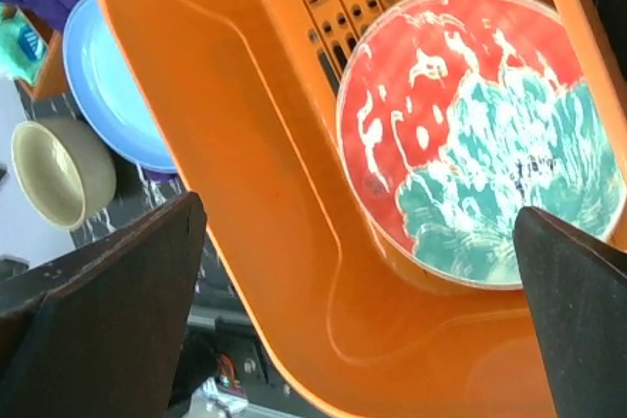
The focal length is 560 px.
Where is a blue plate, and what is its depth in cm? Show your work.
Pixel: (103, 84)
Edges: (70, 14), (140, 165)
Size in the image = √((140 − 70)² + (165 − 14)²) = 166 px
Real size ≈ 17.5 cm
Depth = focal length × real size ÷ size in the image = 560 × 17.5 ÷ 166 = 59.0 cm
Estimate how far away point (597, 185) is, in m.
0.36
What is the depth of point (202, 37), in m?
0.43
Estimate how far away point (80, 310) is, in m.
0.09
